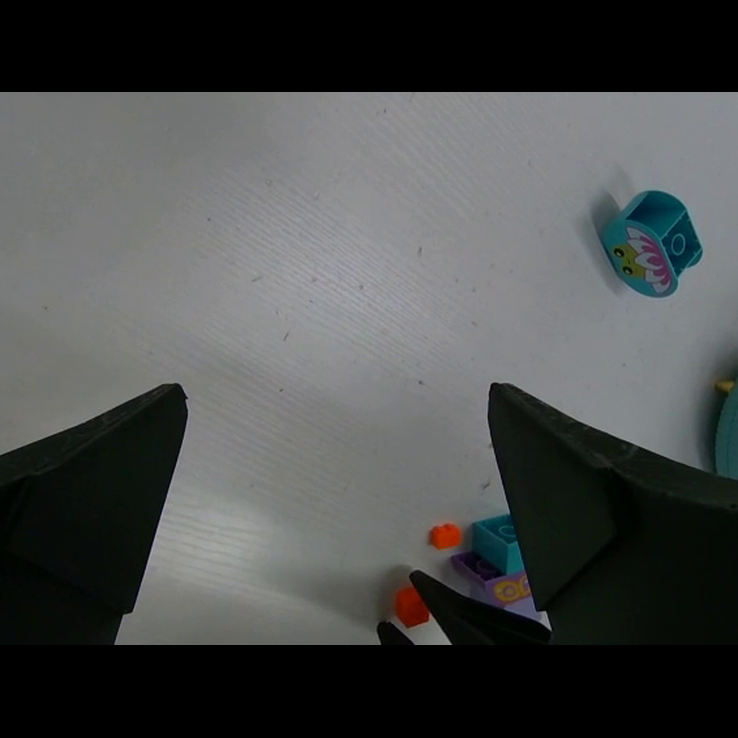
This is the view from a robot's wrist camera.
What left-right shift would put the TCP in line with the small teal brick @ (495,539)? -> right 91 millimeters
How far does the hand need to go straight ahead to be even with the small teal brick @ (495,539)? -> 16 millimeters
